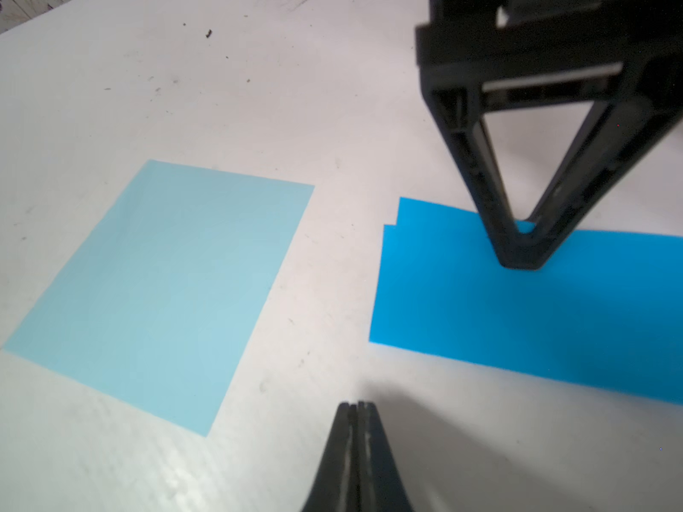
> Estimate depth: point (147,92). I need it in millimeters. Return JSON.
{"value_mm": 236}
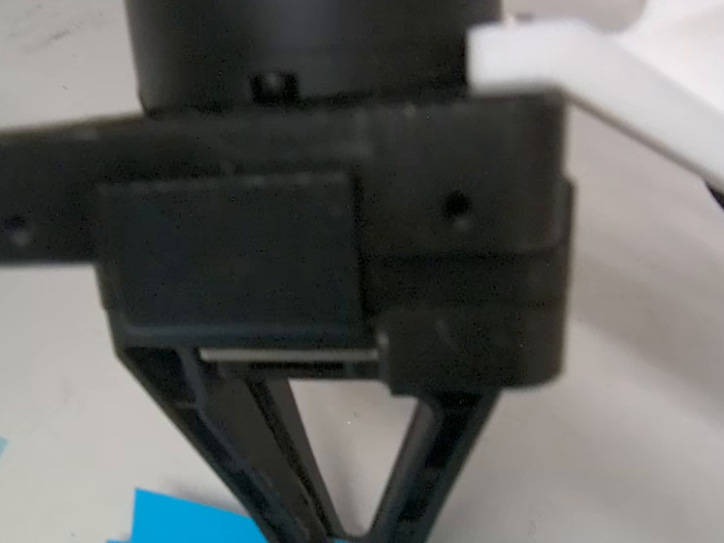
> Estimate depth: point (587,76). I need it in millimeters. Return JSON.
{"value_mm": 83}
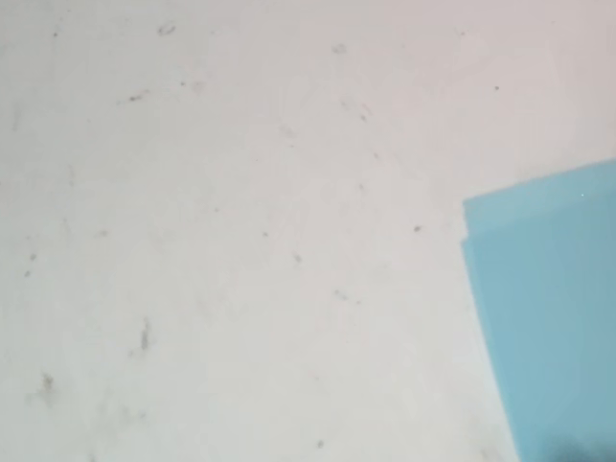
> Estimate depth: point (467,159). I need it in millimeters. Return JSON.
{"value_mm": 134}
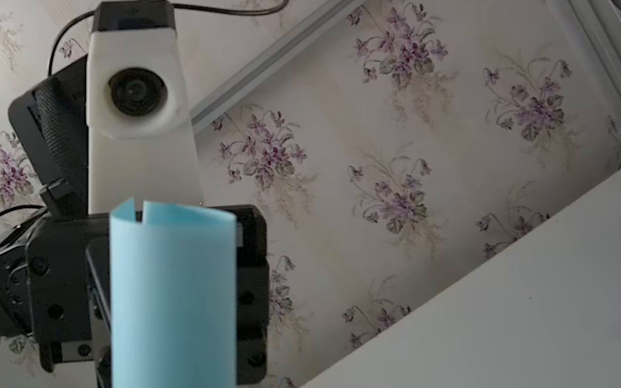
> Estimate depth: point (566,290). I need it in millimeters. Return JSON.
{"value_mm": 682}
